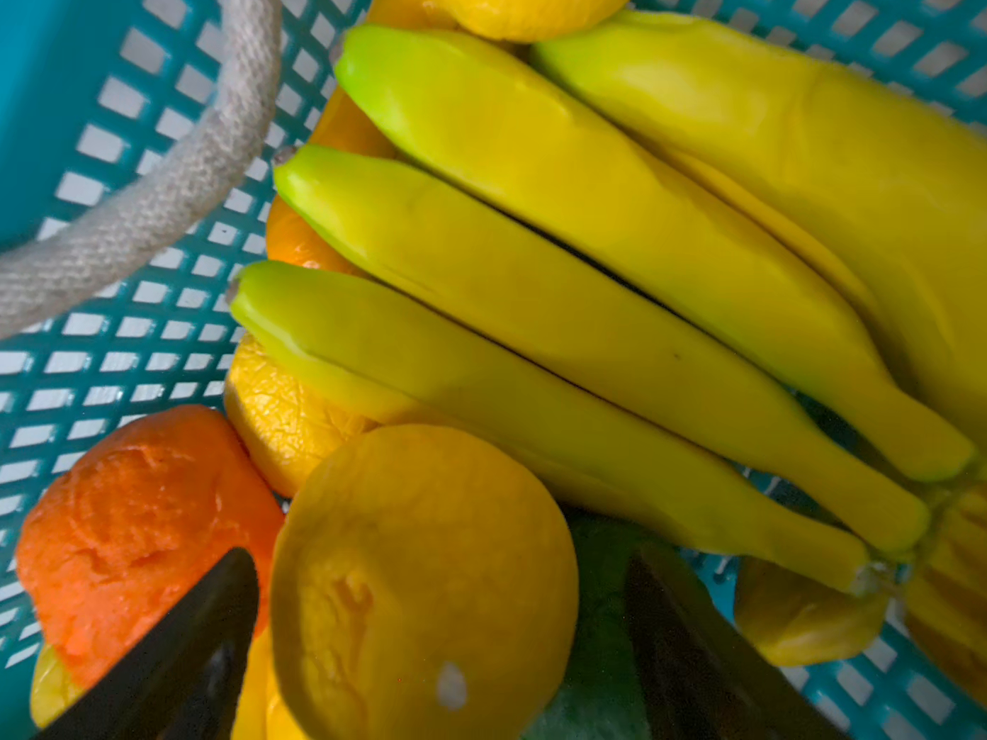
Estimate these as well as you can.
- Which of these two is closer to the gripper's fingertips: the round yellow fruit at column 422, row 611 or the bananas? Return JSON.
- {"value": "round yellow fruit"}
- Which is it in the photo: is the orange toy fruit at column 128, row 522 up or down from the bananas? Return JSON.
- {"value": "down"}
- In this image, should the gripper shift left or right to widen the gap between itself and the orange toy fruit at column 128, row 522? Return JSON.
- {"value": "right"}
